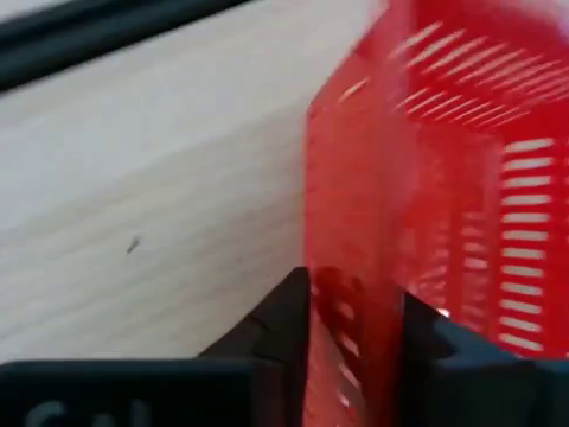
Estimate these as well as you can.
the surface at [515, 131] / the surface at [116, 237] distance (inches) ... 6
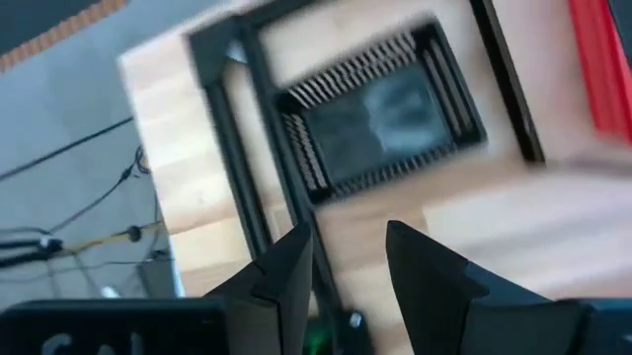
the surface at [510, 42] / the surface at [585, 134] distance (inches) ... 4
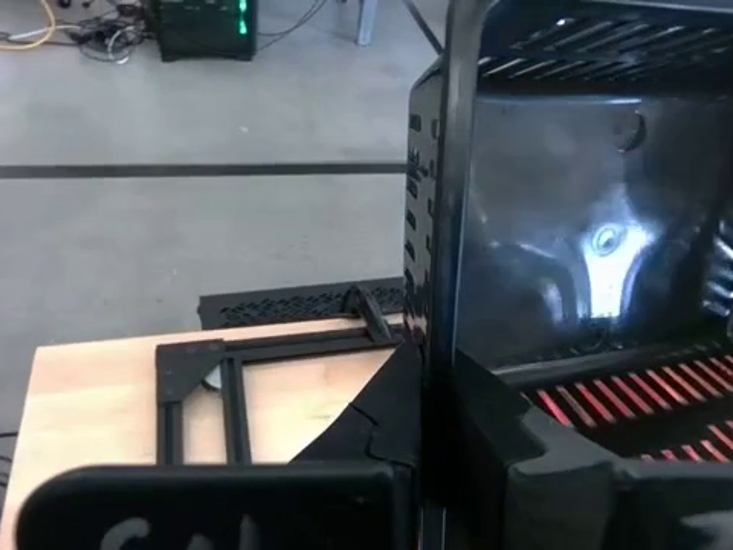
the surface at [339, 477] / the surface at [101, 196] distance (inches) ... 81
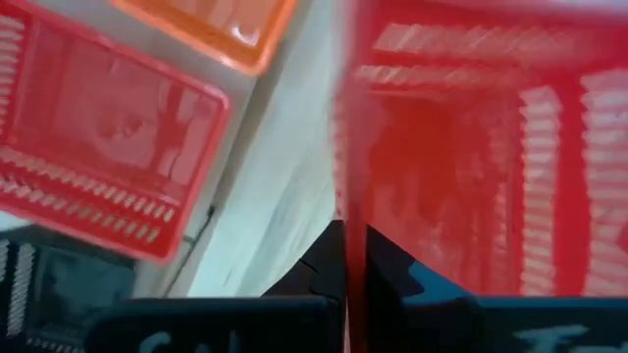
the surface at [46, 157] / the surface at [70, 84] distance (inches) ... 2
